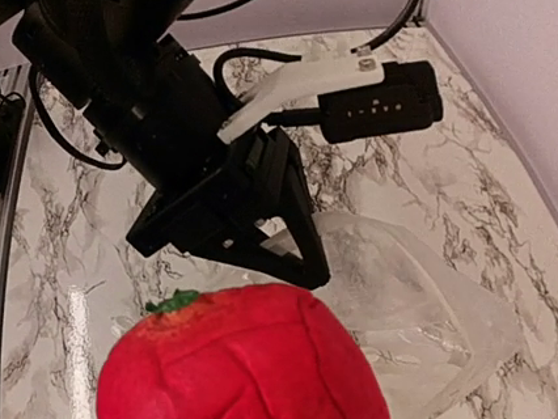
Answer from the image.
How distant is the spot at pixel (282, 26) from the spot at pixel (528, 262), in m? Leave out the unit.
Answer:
0.598
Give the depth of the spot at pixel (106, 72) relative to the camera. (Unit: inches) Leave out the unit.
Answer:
6.3
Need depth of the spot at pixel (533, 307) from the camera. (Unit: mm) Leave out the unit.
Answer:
461
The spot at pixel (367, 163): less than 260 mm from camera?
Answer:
No.
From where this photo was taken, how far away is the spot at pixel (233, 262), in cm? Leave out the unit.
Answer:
23.2
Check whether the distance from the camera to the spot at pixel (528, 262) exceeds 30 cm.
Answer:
Yes.
